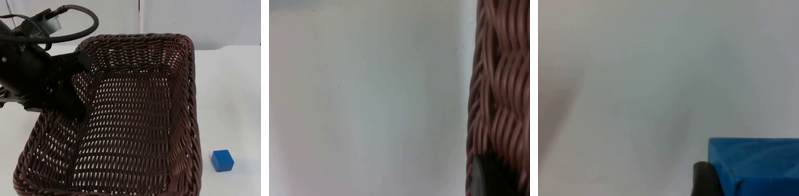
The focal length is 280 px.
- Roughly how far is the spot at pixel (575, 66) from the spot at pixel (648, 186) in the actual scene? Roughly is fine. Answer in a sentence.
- A straight line from the spot at pixel (575, 66) to the spot at pixel (648, 186) would be 23 centimetres long.
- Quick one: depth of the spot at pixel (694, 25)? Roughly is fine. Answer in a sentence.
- The spot at pixel (694, 25) has a depth from the camera of 51 centimetres.
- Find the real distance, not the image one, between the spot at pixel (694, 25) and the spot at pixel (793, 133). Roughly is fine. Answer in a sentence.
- The spot at pixel (694, 25) and the spot at pixel (793, 133) are 24 centimetres apart.
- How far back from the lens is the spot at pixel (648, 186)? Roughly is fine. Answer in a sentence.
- The distance from the camera to the spot at pixel (648, 186) is 39 centimetres.
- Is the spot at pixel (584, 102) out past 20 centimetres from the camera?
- Yes.
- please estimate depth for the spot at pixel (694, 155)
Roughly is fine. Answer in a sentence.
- The estimated depth of the spot at pixel (694, 155) from the camera is 41 centimetres.
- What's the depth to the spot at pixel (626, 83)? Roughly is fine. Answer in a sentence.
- The spot at pixel (626, 83) has a depth from the camera of 46 centimetres.
